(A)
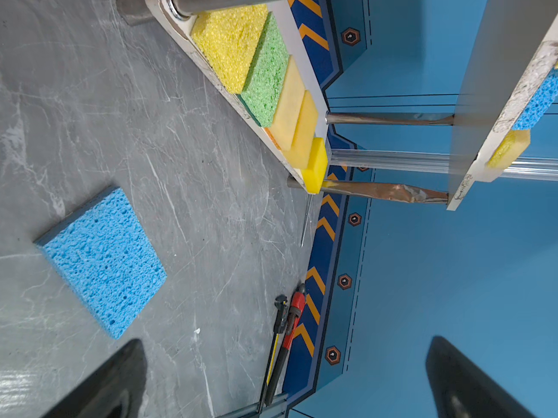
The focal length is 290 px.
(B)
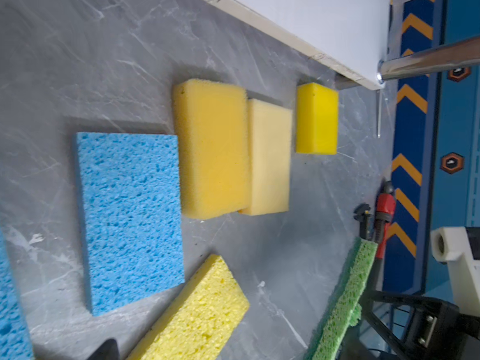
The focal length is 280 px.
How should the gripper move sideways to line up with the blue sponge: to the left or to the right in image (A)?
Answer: Left
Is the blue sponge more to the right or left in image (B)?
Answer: Left
